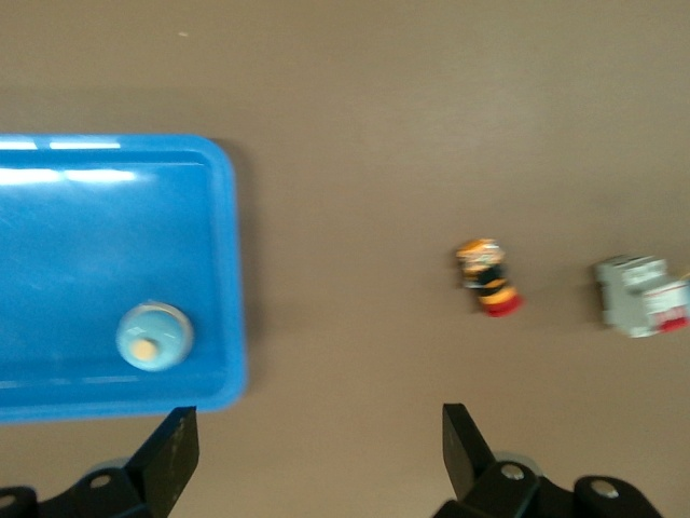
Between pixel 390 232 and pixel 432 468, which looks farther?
pixel 432 468

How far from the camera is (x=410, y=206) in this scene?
41.9cm

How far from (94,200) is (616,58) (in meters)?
0.521

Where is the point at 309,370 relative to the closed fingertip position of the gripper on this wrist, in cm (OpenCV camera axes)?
(-2.9, 5.8, 28.2)

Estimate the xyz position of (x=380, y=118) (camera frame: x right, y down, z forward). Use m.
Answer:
(0.031, -0.136, 0.399)

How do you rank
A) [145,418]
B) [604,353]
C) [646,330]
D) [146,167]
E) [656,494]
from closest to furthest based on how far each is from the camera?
[146,167]
[646,330]
[145,418]
[604,353]
[656,494]

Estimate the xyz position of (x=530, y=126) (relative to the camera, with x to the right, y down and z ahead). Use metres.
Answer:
(0.183, -0.133, 0.413)

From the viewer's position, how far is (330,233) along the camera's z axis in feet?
1.368

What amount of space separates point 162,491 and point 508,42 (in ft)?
1.446

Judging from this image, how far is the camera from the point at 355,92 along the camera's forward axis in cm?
39.2

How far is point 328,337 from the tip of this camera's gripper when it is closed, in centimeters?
27.7

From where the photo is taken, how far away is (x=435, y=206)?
1.381 ft

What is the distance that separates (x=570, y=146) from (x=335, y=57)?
0.251 meters

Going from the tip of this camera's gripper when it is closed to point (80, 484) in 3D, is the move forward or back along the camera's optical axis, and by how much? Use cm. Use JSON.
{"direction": "back", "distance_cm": 6.1}

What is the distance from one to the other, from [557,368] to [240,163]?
411 millimetres

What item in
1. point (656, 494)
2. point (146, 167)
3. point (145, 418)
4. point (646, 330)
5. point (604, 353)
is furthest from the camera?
point (656, 494)

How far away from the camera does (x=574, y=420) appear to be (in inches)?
19.27

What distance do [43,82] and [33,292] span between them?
0.638ft

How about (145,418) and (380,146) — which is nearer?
(380,146)

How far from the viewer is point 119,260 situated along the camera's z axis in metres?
0.399

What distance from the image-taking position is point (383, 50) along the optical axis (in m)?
0.386

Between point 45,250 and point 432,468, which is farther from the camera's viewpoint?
point 432,468

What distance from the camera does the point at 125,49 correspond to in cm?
36.5

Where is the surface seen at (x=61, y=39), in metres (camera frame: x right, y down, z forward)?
(-0.248, -0.192, 0.359)

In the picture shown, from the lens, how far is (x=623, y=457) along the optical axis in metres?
0.507

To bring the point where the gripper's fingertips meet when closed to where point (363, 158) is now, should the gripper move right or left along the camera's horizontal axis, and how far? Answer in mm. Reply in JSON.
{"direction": "right", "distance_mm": 27}

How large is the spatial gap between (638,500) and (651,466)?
22.15 inches
